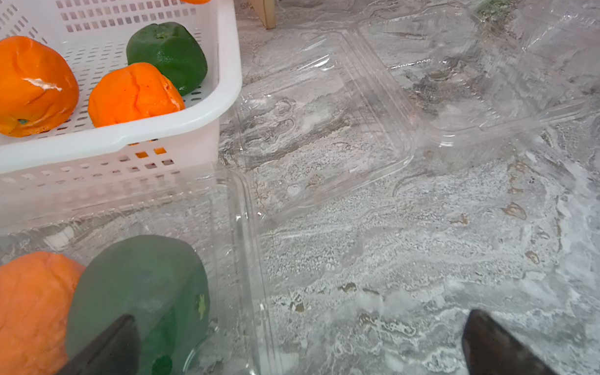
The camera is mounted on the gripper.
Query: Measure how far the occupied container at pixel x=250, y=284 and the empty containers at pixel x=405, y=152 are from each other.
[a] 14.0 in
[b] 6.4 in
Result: b
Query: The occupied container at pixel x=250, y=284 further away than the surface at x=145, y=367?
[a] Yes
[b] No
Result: a
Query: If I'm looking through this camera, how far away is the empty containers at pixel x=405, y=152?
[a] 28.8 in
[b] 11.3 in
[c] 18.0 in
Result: b
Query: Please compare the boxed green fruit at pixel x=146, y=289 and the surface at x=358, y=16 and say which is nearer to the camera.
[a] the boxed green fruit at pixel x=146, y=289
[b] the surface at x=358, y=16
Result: a
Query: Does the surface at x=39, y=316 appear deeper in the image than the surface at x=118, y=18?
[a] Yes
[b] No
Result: b
